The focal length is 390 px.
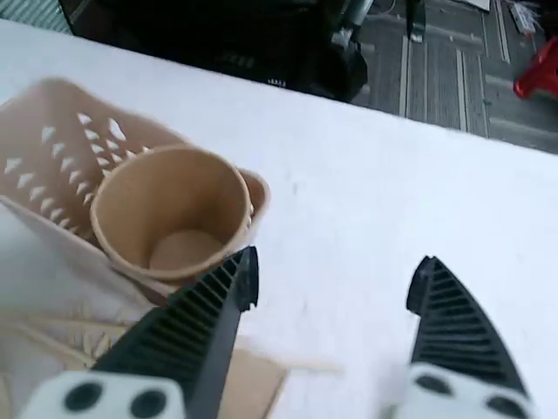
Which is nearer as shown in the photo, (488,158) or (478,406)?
(478,406)

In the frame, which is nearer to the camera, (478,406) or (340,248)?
(478,406)

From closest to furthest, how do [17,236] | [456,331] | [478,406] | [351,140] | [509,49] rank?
[478,406]
[456,331]
[17,236]
[351,140]
[509,49]

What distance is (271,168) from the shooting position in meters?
0.405

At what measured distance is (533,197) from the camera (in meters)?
0.429

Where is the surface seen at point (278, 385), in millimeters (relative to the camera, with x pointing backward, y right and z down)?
(-309, -6, 137)

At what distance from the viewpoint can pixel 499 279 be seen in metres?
0.377

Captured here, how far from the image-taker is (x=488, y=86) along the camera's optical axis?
1500 millimetres

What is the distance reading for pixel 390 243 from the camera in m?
0.381

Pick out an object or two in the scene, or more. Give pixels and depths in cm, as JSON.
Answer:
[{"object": "basket", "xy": [54, 149], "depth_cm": 23.8}]

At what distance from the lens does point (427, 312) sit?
0.100 meters

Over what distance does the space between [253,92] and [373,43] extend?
1246mm

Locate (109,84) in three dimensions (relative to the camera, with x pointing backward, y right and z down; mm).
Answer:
(-433, -194, -138)

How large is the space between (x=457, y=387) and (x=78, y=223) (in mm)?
274

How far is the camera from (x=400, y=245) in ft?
1.251

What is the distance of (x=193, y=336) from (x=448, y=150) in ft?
1.379

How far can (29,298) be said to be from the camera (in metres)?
0.314

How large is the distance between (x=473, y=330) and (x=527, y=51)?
1950 millimetres
